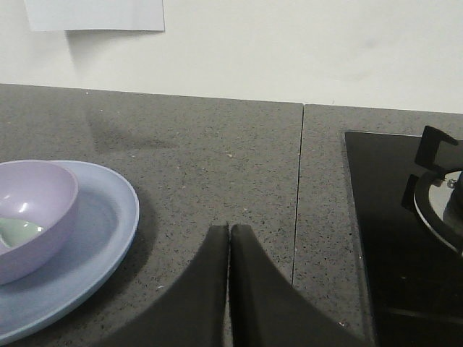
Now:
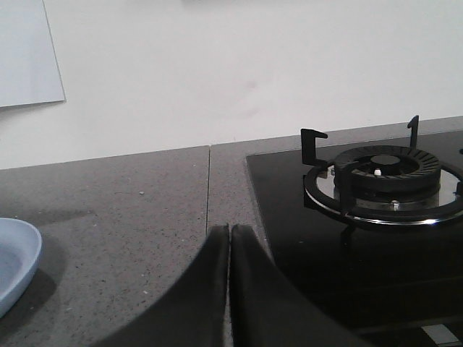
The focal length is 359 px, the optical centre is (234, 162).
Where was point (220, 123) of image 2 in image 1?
[321, 83]
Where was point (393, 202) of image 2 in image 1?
out of view
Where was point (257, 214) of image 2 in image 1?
[353, 219]
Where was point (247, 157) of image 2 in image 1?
[347, 134]
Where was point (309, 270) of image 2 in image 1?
[411, 321]
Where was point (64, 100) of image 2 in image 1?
[164, 30]
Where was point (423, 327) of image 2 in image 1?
out of view
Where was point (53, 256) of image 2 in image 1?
[145, 218]
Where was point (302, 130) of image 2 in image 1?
[427, 127]
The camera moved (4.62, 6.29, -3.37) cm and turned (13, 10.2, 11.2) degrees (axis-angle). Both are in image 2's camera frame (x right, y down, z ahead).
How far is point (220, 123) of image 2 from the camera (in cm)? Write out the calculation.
Match in image 1: (321, 83)
Lens distortion: small
With the camera's turn undone = (321, 83) rotated by (-13, -10.2, -11.2) degrees = (246, 158)
Disparity in y = 158 - 123 = 35 px
Pixels from centre = 158 - 162 = -4 px
Depth = (focal length * move down - pixels from centre * move ahead) / disparity = (359 * 6.29 - (-4) * (-3.37)) / 35 = (2258.11 - 13.48) / 35 = 2244.63 / 35 = 64.1 cm
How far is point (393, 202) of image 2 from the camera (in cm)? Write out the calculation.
Match in image 1: out of view, so can't triangulate
Estimated depth: about 35.3 cm
